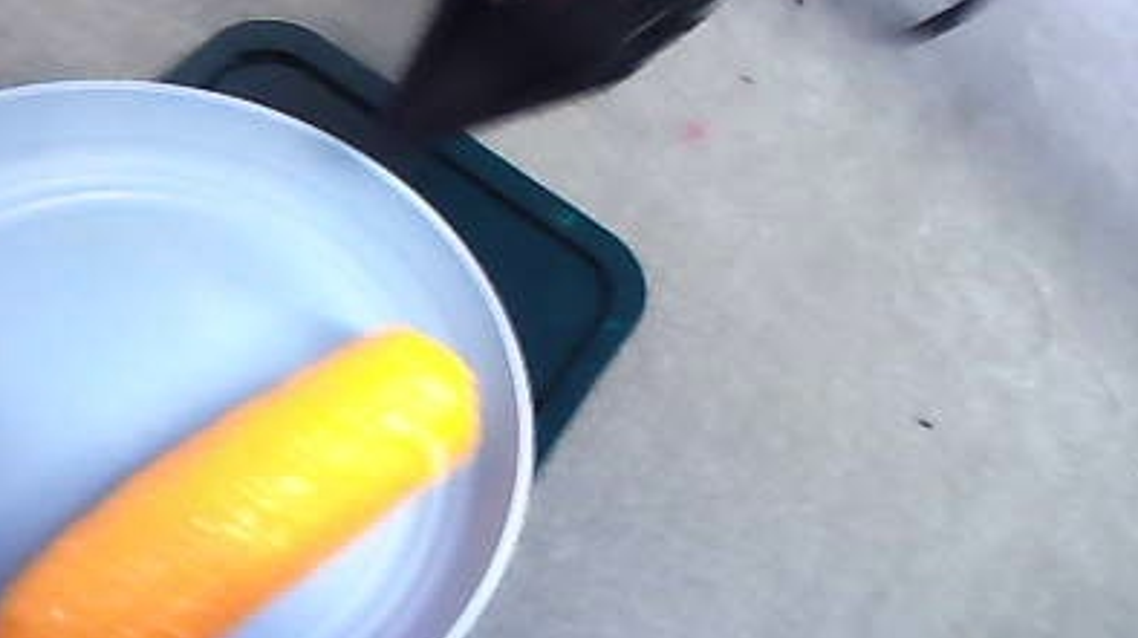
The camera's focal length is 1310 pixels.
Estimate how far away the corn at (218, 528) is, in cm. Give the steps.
Real size ≈ 4.6 cm
Opposite edges: (165, 454), (271, 602)
Size in pixels = √((271 − 165)² + (602 − 454)²) = 182 px
Distance from the camera = focal length × real size ÷ size in pixels = 1310 × 4.6 ÷ 182 = 33.1 cm
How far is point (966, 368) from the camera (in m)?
0.474
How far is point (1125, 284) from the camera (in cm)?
52.0
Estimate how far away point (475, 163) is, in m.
0.439
